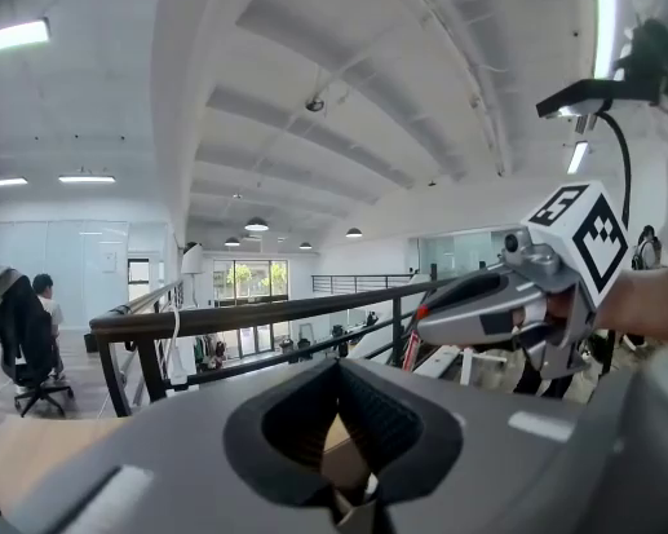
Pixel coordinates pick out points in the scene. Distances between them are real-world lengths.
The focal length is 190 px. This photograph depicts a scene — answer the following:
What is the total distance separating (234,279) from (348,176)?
436.9 cm

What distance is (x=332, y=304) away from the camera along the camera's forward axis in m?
0.883

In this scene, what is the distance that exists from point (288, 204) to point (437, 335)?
5336mm

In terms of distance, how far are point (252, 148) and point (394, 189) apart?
3802 mm

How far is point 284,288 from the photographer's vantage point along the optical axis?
599.6cm

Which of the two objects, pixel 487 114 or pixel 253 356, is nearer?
pixel 487 114

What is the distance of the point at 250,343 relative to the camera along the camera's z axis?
19.334 ft

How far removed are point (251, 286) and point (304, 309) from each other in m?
5.455

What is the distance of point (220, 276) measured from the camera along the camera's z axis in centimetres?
546.2

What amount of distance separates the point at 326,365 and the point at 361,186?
5.388 metres

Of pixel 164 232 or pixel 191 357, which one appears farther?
pixel 164 232

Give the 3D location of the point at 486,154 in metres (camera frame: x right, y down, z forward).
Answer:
(3.139, -2.325, 3.078)

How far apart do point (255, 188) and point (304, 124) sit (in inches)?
88.17

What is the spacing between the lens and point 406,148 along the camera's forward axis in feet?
10.896

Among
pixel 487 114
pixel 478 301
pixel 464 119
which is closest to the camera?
pixel 478 301

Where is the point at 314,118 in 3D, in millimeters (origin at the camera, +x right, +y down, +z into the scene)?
(-300, -2289, 2566)

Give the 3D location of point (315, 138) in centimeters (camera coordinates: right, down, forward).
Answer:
(-30.8, -216.7, 294.5)

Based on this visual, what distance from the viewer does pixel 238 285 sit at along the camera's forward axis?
18.249ft

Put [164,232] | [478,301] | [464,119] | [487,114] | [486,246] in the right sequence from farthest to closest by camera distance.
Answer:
[486,246] > [164,232] > [464,119] > [487,114] > [478,301]

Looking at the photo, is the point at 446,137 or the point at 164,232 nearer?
the point at 446,137

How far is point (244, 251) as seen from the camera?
5.650 m

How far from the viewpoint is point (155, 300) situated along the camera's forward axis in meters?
1.236

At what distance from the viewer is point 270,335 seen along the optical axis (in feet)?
19.630
